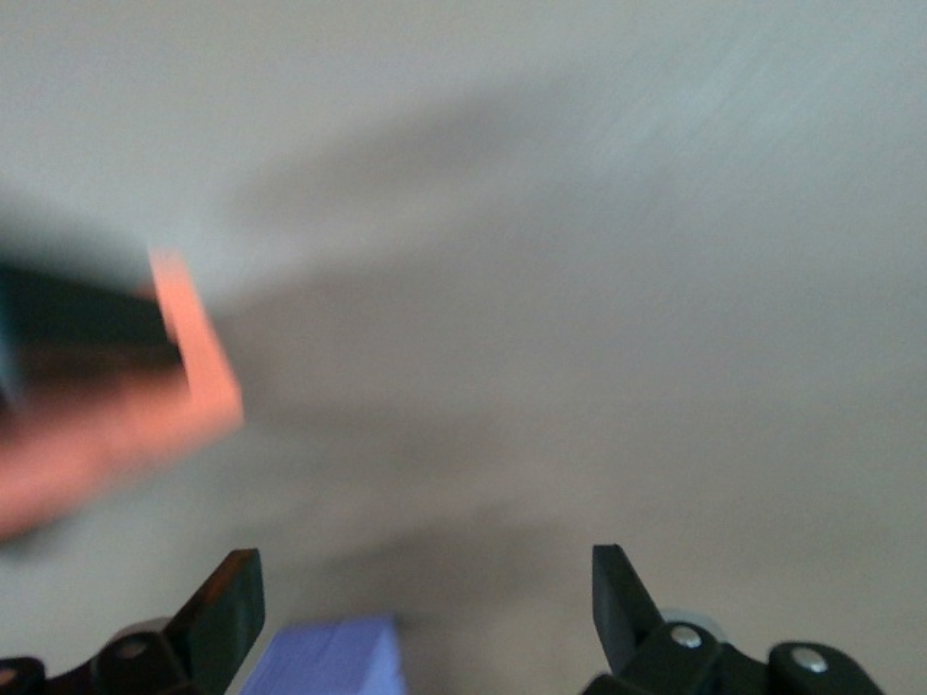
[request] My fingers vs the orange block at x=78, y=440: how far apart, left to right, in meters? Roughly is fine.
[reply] It comes to 0.12 m to the left.
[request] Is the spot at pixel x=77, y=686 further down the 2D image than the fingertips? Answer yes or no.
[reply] Yes.
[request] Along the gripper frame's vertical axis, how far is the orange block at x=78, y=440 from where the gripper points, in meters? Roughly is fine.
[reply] It's 0.03 m up in the gripper's frame.
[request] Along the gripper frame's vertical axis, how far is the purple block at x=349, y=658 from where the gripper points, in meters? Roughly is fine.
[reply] Move 0.09 m down.
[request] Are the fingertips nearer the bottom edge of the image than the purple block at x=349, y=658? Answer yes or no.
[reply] No.
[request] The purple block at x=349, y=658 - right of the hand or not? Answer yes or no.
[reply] no
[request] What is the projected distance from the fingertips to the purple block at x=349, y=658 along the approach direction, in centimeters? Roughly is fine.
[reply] 8 cm in the pointing direction.
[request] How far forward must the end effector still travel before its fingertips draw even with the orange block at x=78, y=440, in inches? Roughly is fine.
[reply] Roughly 1 in ahead of the tips.
